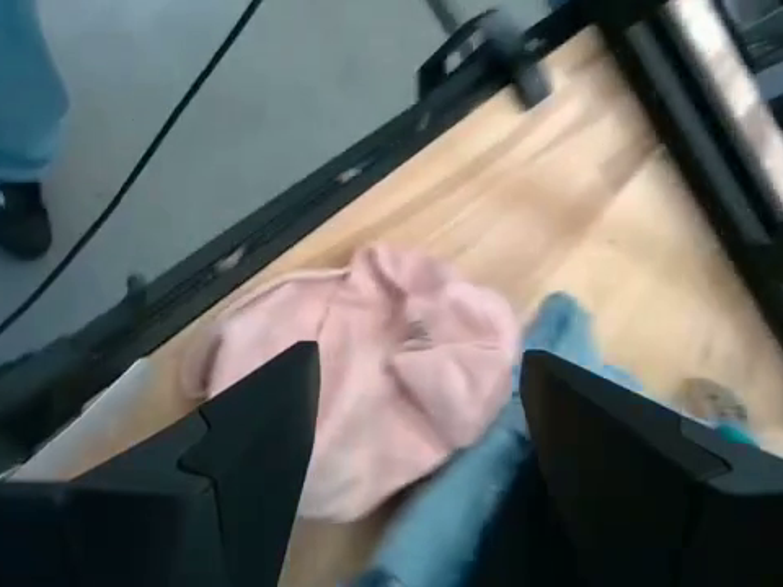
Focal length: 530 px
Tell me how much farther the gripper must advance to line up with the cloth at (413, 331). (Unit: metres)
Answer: 0.099 metres
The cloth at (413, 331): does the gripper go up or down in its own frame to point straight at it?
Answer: down
